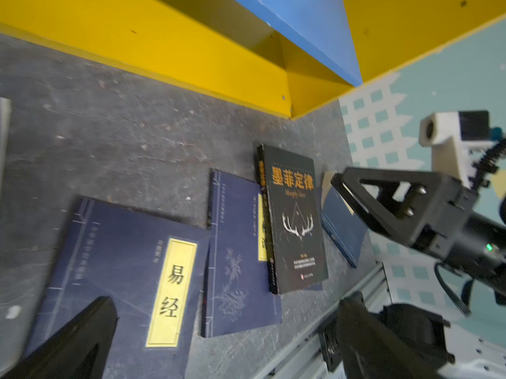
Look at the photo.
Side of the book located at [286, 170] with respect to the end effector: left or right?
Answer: right
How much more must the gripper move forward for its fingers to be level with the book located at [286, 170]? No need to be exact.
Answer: ~0.29 metres
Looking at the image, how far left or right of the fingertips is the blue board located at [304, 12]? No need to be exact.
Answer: 0.10 metres right
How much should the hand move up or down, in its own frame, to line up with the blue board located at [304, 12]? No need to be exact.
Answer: 0.14 metres up
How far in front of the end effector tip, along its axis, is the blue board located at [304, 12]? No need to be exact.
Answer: ~0.26 metres
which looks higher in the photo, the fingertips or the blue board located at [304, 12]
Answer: the blue board located at [304, 12]
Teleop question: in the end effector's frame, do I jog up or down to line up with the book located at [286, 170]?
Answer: down
